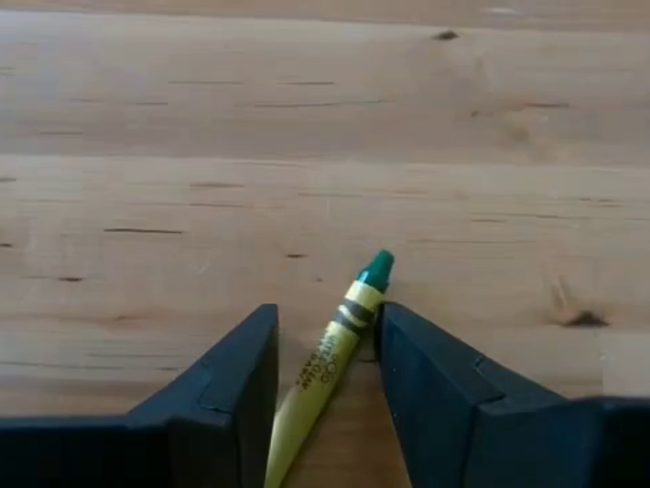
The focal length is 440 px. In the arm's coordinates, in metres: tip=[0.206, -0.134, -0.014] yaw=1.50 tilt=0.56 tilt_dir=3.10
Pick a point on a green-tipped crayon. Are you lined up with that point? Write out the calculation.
Green-tipped crayon: pixel (333, 355)
Going straight down, the gripper lands at: (325, 320)
Gap right in the image ~ 0.002 m
Gap up in the image ~ -0.009 m
Image right, in the arm's axes = (cos(yaw), sin(yaw)) = (cos(1.50), sin(1.50)) = (0.071, 0.997)
Image up, in the arm's axes = (-sin(yaw), cos(yaw)) = (-0.997, 0.071)
Move = gap right * image right + gap up * image up = 0.002 * (0.071, 0.997) + (-0.009) * (-0.997, 0.071) = (0.009, 0.001) m
New position = tip + move = (0.206, -0.134) + (0.009, 0.001) = (0.215, -0.133) m
Distance to move = sqrt(0.009**2 + 0.001**2) = 0.009 m
Lined up (within 0.02 m)? 0.009 < 0.02, so yes
